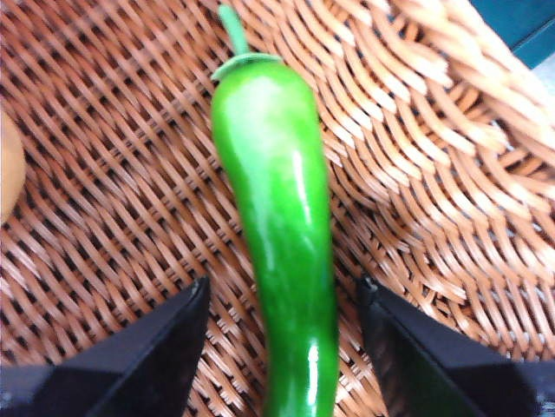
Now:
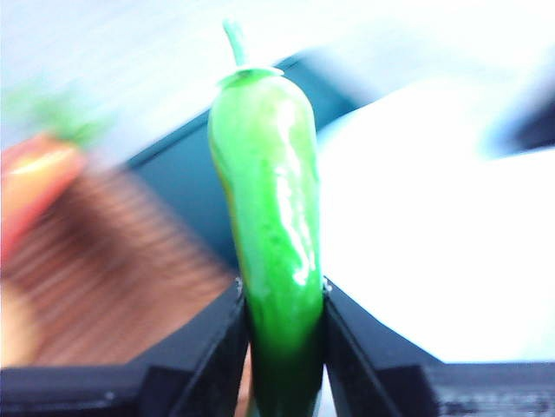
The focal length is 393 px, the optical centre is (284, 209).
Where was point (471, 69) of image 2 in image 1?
out of view
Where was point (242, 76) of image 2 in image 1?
moved
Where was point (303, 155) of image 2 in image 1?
moved
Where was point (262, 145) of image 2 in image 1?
moved
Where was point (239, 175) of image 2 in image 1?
moved
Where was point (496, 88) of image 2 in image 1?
out of view
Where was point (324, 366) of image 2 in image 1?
on the gripper
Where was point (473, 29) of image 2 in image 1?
out of view
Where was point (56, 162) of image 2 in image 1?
out of view
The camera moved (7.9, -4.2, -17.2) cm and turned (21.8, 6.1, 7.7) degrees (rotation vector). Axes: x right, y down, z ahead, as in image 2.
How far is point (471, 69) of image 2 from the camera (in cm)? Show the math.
Match in image 1: out of view, so can't triangulate
Estimated depth ≈ 48.5 cm
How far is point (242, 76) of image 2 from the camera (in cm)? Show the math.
Match in image 1: it moved, so can't triangulate
Estimated depth ≈ 10.4 cm
